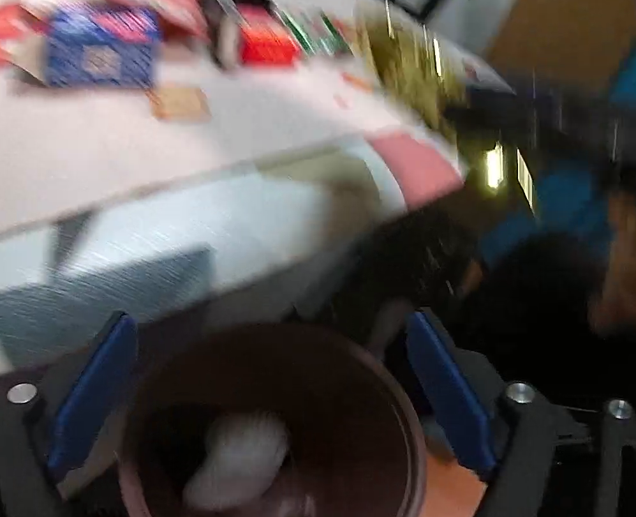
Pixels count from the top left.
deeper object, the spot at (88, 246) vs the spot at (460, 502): the spot at (460, 502)
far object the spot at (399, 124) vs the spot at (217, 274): the spot at (399, 124)
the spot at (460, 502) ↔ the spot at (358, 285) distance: 53 cm
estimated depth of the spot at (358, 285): 89 cm
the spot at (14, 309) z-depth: 14 cm
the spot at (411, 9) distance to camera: 112 cm
